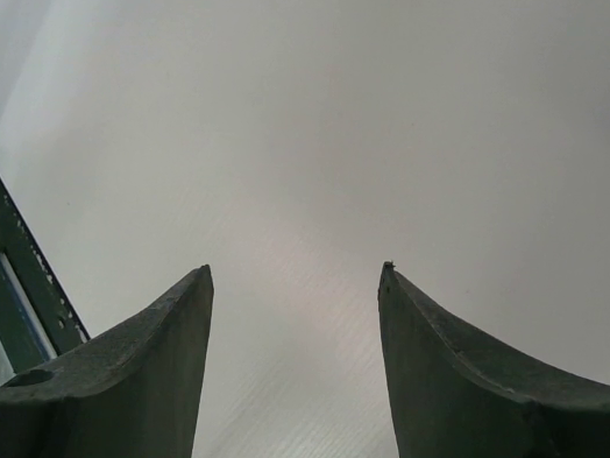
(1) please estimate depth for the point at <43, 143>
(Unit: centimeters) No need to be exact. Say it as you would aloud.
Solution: Forty-nine centimetres.
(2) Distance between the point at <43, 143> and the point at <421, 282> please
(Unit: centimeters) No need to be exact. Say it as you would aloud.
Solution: Forty-one centimetres.
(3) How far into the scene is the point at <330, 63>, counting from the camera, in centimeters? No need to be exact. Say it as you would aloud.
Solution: Thirty centimetres.
